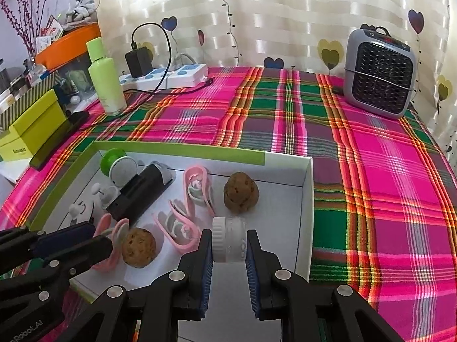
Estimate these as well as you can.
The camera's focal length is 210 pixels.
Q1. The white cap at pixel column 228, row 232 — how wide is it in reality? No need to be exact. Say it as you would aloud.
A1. Two centimetres

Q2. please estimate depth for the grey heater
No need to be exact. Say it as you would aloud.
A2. Nineteen centimetres

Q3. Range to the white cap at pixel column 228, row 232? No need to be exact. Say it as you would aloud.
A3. Eleven centimetres

